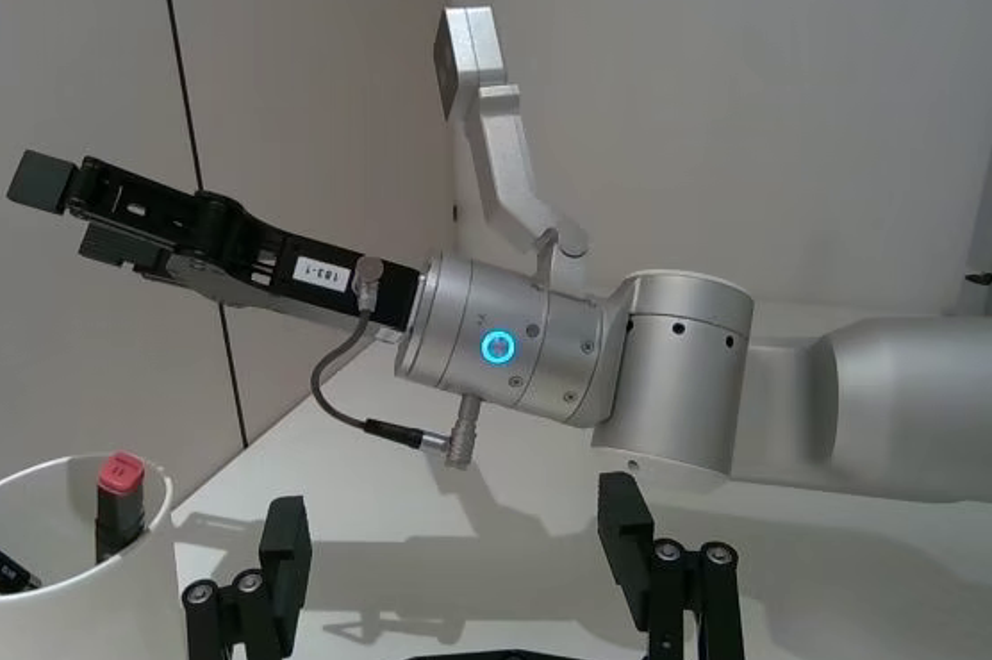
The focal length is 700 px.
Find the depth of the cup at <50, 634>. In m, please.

0.242 m

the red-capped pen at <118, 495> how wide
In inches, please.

0.6 in

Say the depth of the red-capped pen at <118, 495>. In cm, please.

23.6 cm

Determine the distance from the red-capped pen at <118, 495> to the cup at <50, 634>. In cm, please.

5.7 cm

